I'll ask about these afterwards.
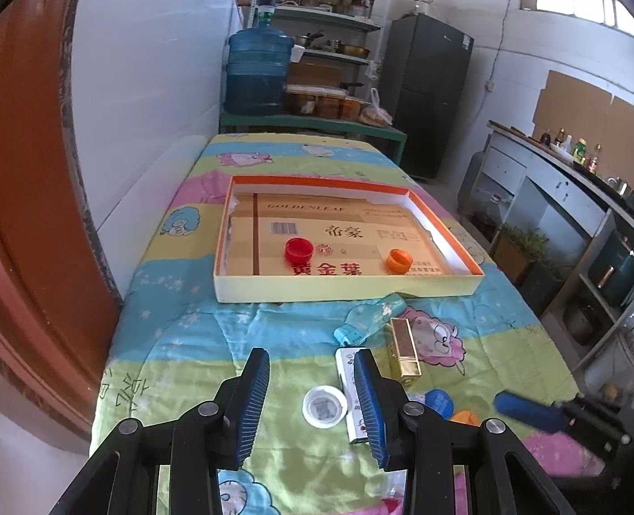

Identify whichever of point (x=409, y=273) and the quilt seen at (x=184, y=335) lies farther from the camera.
Point (x=409, y=273).
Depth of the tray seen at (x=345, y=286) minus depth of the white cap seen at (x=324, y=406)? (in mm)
About 81 mm.
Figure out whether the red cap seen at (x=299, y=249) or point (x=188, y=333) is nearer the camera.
Point (x=188, y=333).
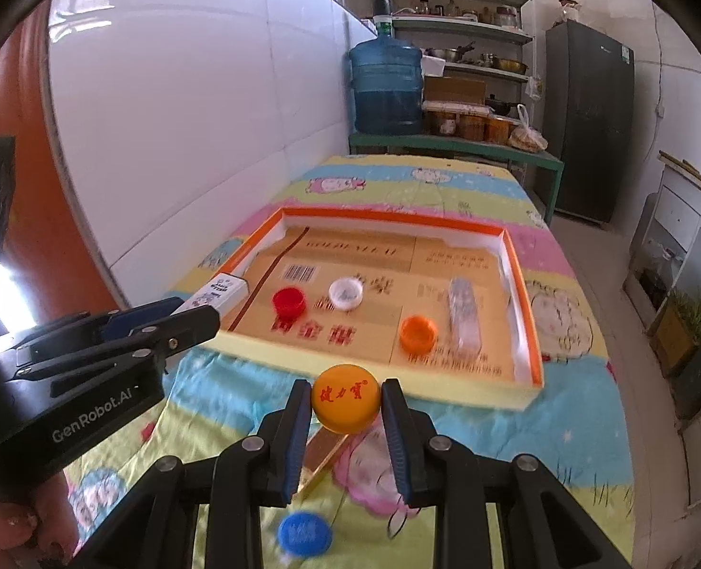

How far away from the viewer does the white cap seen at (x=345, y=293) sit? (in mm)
About 274 mm.
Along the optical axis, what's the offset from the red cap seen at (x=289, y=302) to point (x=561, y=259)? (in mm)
About 57 mm.
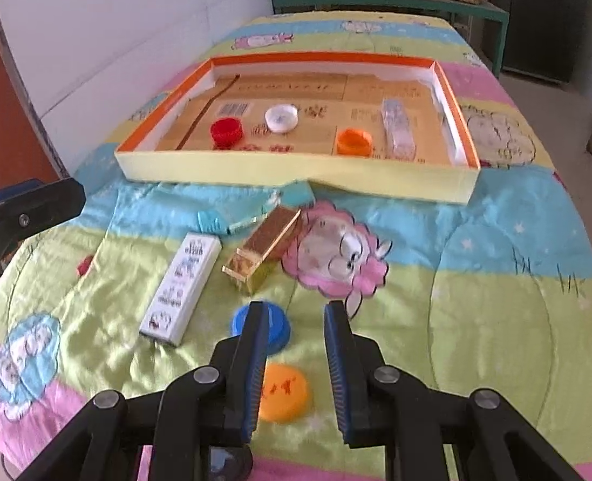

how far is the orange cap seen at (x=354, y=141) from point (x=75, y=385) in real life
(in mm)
About 286 mm.
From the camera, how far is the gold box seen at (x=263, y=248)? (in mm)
About 198 mm.
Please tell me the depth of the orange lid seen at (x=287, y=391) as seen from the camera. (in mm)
About 147 mm.
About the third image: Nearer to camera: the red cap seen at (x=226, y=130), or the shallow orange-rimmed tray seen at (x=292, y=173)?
The shallow orange-rimmed tray.
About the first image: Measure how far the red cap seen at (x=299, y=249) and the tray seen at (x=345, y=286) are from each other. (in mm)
About 86 mm.
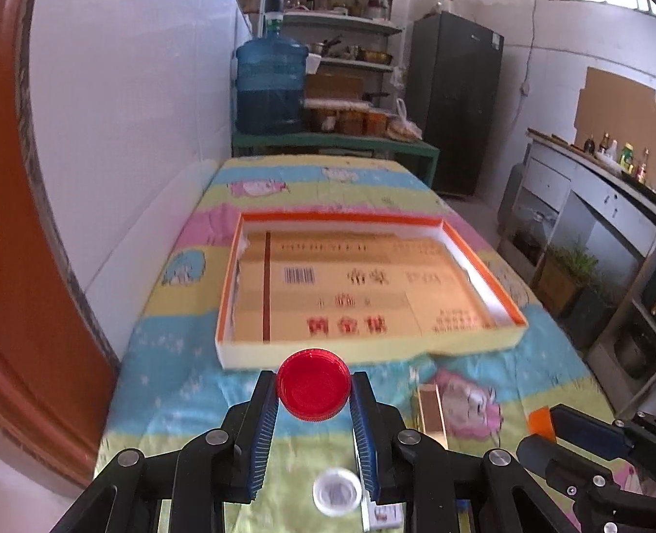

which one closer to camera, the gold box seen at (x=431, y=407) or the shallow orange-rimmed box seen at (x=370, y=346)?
The gold box.
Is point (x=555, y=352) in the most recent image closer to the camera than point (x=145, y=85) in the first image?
No.
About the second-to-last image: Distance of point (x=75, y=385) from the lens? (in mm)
About 161 mm.
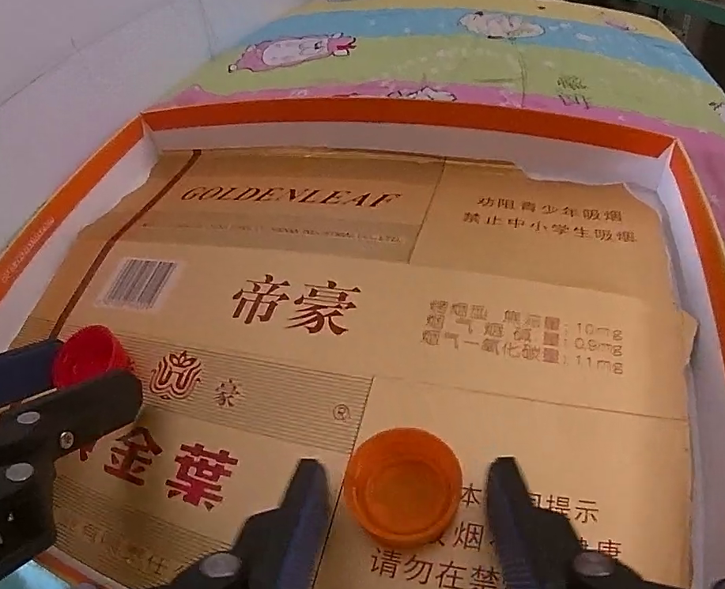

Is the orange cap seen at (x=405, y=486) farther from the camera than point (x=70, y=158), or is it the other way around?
Point (x=70, y=158).
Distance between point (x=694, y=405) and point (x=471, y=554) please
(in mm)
About 89 mm.
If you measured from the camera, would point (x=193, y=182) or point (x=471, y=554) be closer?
Point (x=471, y=554).
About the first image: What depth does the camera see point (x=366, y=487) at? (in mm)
About 134 mm.
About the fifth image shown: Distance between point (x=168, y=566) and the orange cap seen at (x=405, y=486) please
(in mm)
About 75 mm.
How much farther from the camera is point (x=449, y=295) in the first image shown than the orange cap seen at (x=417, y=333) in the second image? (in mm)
67 mm.
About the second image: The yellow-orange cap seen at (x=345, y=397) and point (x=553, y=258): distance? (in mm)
About 368 mm.
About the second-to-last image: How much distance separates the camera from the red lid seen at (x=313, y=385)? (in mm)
About 115 mm.
